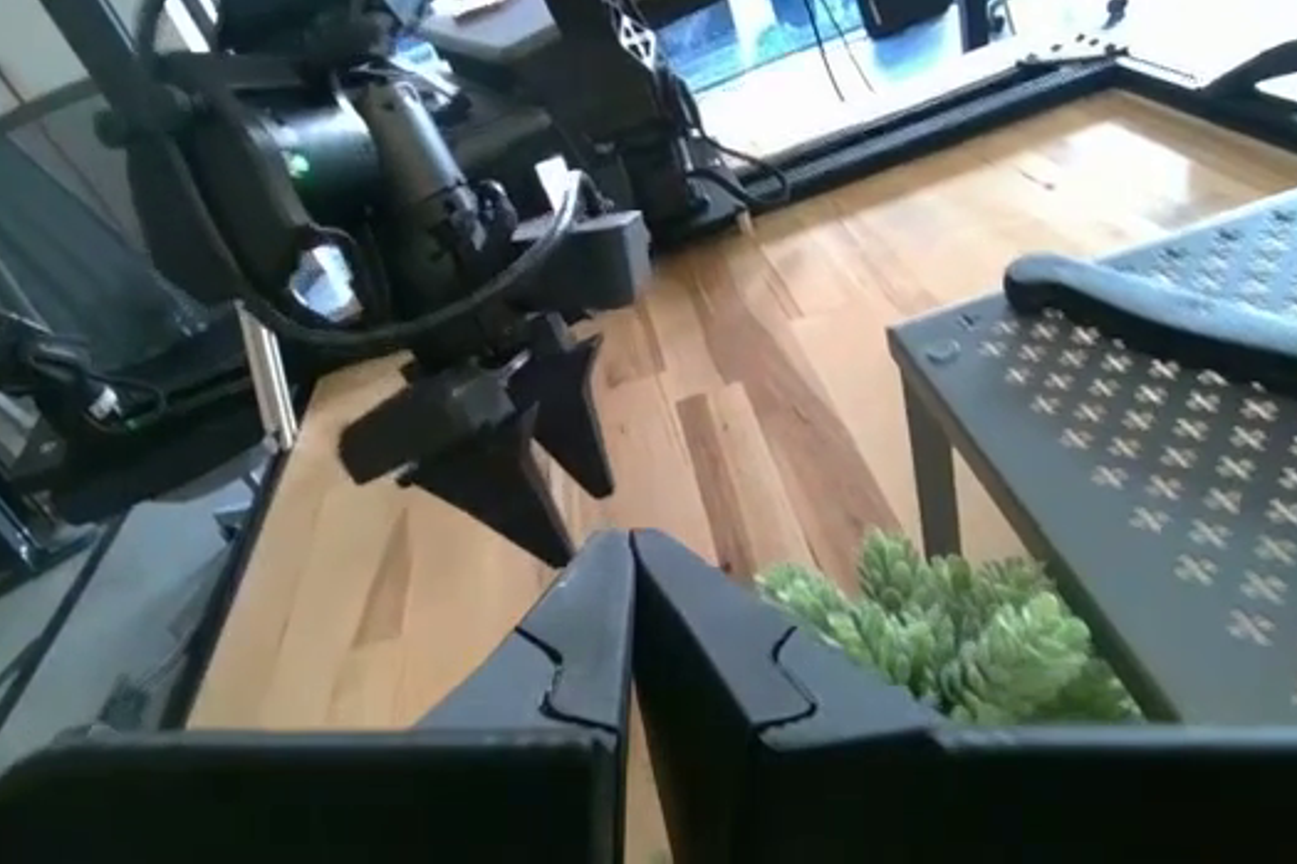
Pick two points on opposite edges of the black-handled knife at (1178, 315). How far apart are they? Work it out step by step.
Real span ≈ 2.0 cm
Edges: (1166, 357), (1186, 291)
Span in pixels = √((1186 - 1166)² + (357 - 291)²) = 69 px
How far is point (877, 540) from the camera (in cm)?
21.8
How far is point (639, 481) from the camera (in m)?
0.478
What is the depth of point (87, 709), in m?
1.873
